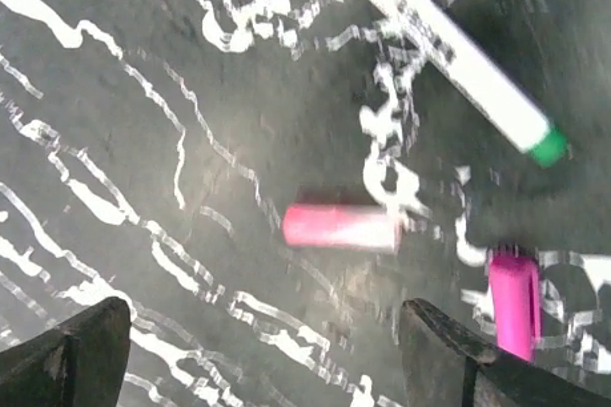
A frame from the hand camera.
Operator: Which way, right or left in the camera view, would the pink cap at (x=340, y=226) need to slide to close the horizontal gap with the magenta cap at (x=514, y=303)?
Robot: right
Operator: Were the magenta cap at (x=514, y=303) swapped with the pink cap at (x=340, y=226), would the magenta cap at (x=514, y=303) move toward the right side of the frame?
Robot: no
